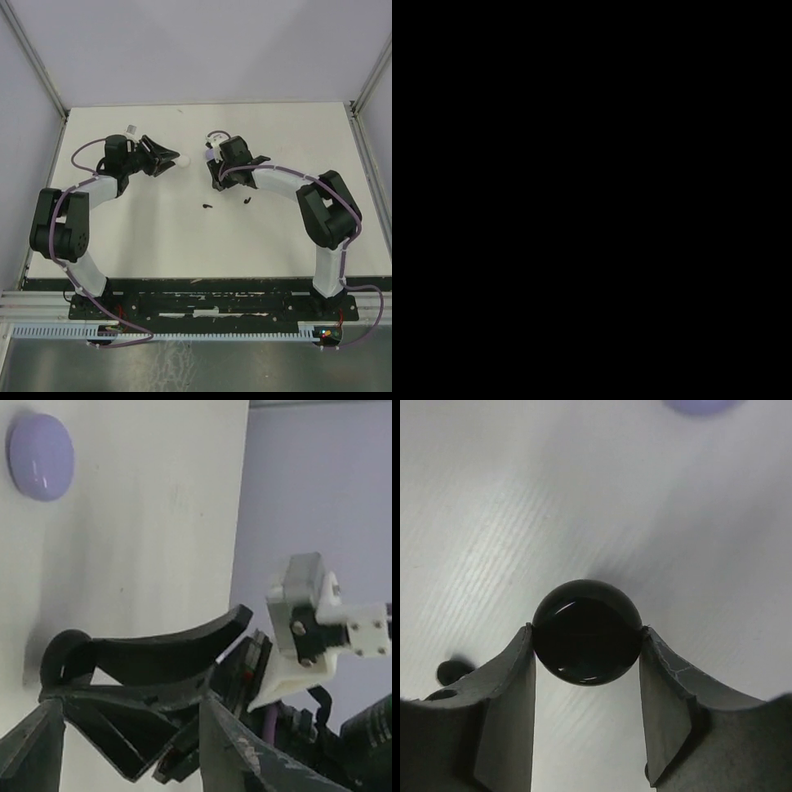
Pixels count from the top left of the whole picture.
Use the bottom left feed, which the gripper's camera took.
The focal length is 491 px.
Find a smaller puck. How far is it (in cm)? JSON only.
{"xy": [43, 455], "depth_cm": 27.8}
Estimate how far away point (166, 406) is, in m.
0.466
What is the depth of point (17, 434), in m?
0.271
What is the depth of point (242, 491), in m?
0.835
